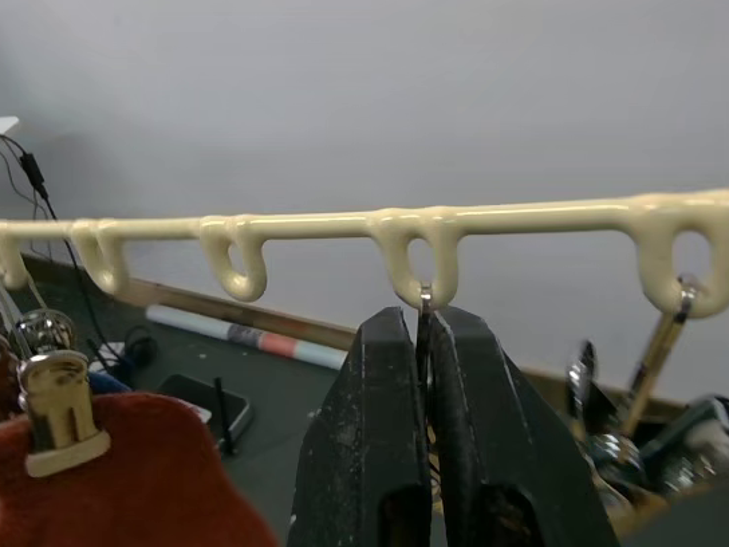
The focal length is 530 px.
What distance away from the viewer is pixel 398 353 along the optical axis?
0.078 metres

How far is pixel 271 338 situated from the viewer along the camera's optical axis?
118.5cm

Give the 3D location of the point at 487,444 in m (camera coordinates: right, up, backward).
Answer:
(0.015, -0.021, -0.063)

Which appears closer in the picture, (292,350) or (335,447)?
(335,447)

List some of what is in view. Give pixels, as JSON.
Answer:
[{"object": "pale yellow clip hanger", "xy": [319, 225]}]

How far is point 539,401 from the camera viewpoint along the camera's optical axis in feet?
0.233

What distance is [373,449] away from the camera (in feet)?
0.205

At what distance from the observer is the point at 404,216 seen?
0.102 m

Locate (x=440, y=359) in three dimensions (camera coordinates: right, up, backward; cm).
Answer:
(1.2, -1.4, -8.3)

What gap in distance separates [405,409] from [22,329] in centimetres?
10.6

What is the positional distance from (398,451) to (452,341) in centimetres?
2.4

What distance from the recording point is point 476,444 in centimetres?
6.4

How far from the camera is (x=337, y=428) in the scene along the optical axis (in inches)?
2.67

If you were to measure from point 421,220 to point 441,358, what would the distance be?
0.029m

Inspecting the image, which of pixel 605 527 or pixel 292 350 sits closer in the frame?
pixel 605 527

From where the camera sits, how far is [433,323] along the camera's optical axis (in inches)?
3.59

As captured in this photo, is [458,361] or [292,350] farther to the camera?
[292,350]

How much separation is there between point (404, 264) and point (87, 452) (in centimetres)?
8.7
